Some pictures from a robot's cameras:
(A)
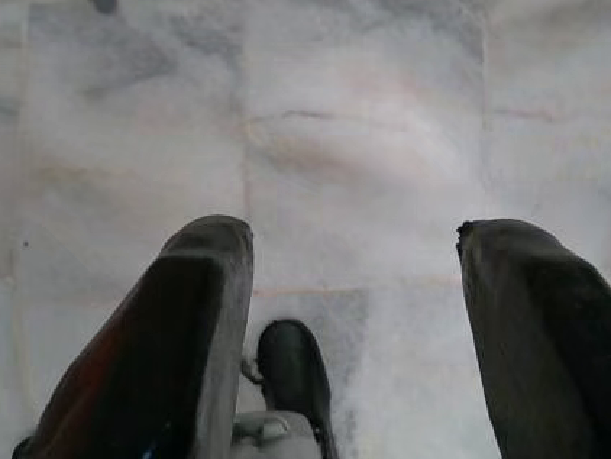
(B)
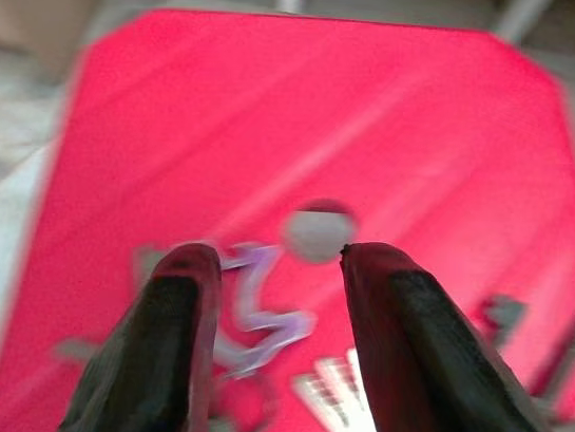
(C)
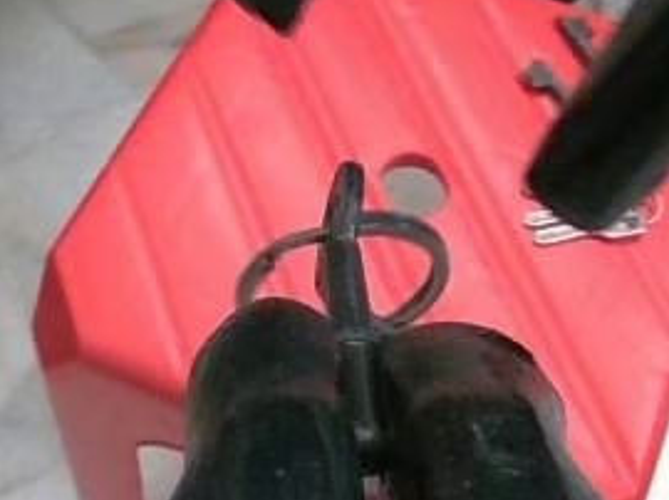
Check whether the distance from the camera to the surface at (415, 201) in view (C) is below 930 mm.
Yes.
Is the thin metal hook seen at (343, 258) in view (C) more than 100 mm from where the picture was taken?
Yes.
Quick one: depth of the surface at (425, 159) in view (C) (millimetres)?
The image puts the surface at (425, 159) in view (C) at a depth of 446 mm.
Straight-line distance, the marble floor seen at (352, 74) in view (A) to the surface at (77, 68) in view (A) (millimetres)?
The Euclidean distance from the marble floor seen at (352, 74) in view (A) to the surface at (77, 68) in view (A) measures 323 mm.
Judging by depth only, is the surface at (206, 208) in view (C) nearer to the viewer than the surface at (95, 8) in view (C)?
Yes.
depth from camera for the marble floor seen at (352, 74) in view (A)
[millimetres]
The marble floor seen at (352, 74) in view (A) appears at a camera distance of 661 mm.
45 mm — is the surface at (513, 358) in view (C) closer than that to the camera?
No.
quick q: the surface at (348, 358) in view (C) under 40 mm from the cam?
No.
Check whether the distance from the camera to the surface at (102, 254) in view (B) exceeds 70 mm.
Yes.
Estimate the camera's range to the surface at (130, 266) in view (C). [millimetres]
The surface at (130, 266) in view (C) appears at a camera distance of 416 mm.
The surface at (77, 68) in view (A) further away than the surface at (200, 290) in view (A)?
Yes.
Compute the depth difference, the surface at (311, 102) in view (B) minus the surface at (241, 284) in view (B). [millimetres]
The surface at (311, 102) in view (B) is farther from the camera than the surface at (241, 284) in view (B) by 40 mm.
